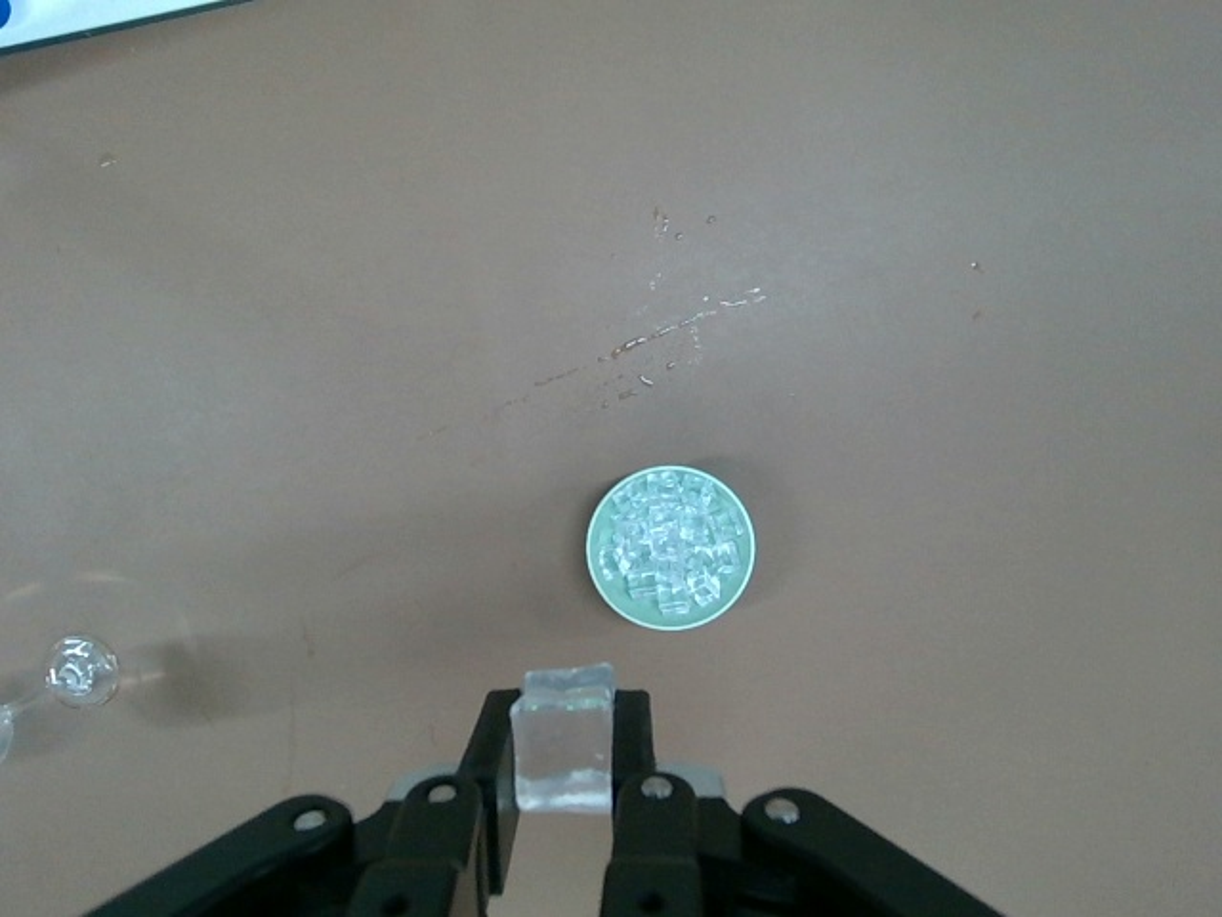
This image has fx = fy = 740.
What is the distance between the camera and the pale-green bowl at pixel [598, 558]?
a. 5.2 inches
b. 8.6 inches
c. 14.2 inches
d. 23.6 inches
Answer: d
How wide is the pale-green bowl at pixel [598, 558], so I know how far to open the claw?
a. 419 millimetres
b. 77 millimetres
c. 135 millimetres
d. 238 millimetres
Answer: c
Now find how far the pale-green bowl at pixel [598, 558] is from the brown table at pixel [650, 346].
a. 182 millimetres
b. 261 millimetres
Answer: a
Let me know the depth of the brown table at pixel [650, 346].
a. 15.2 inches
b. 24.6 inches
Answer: b
